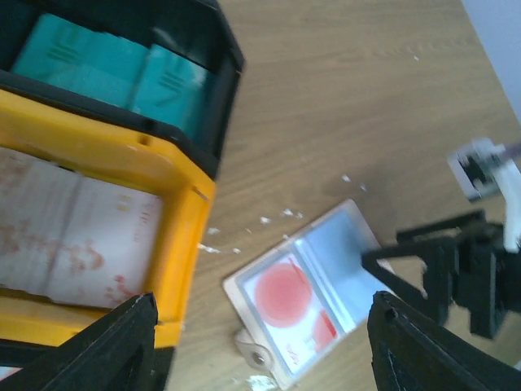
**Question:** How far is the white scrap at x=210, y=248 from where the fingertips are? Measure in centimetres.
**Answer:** 18.0 cm

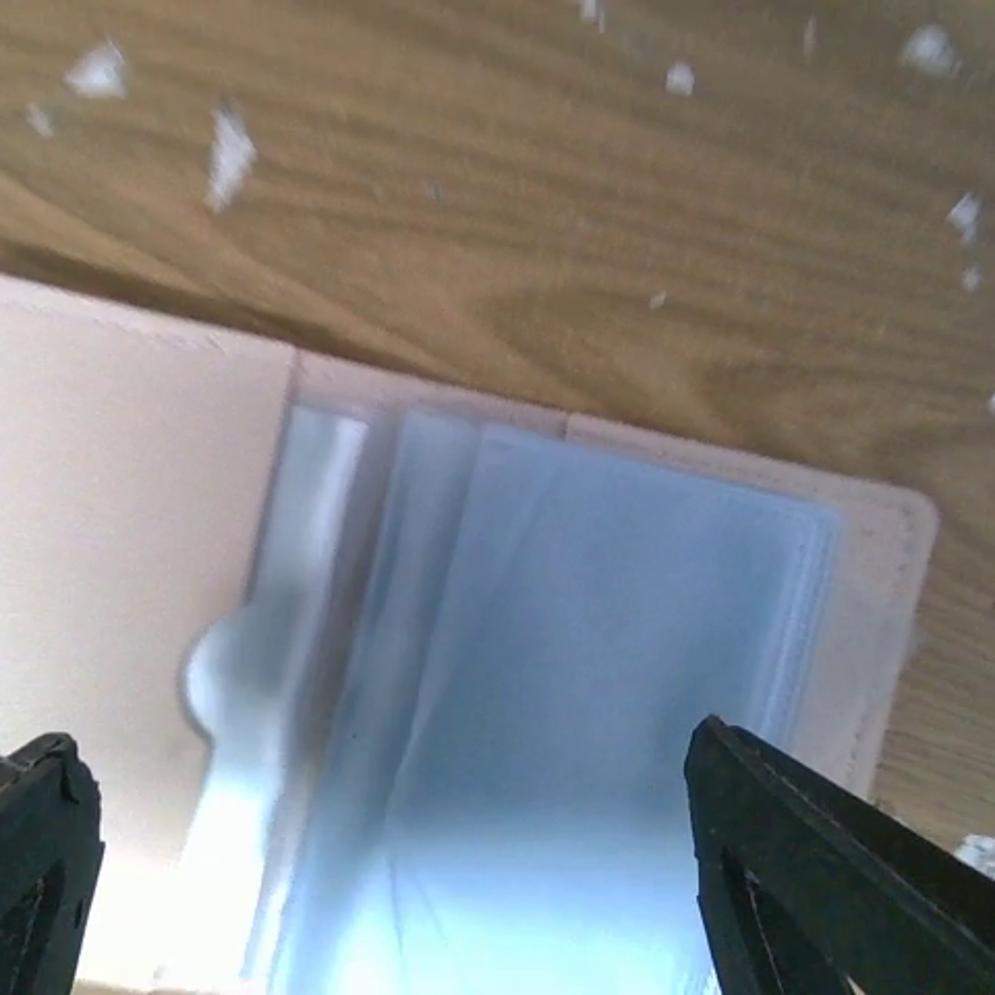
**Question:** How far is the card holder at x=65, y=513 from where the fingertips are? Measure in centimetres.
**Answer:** 7.1 cm

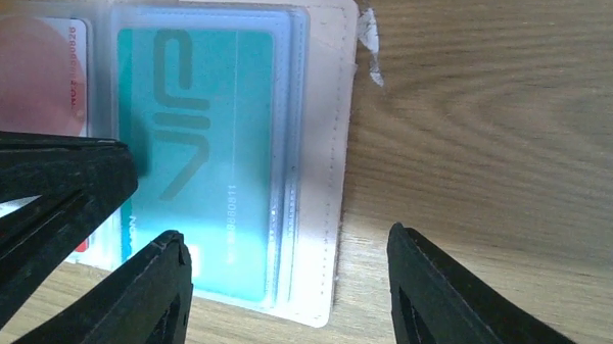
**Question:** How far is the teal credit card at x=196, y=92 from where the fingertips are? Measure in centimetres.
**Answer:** 6.3 cm

